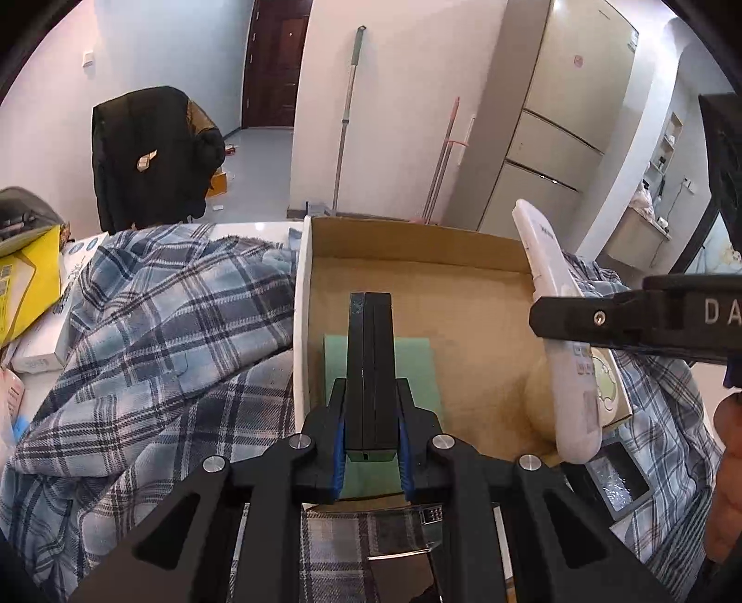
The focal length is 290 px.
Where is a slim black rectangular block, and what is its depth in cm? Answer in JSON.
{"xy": [371, 352], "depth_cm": 10.8}
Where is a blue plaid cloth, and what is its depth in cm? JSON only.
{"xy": [162, 315], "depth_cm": 15.6}
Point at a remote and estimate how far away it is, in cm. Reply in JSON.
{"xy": [551, 268], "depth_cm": 12.1}
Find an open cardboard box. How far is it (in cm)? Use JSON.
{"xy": [300, 302], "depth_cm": 14.9}
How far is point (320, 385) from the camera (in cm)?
16.0
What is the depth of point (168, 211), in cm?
96.5
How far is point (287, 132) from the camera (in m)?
3.109
